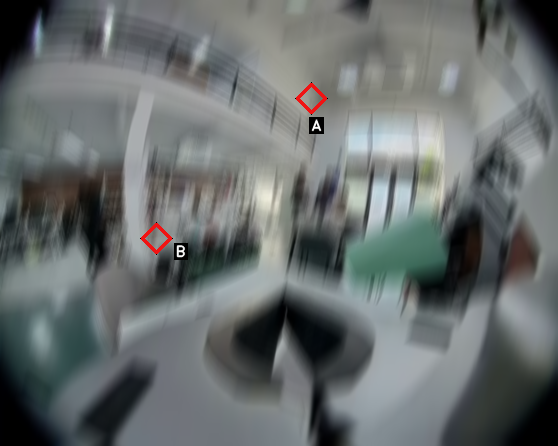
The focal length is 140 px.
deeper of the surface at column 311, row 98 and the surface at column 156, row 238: The surface at column 311, row 98
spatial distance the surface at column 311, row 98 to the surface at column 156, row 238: 6.60 meters
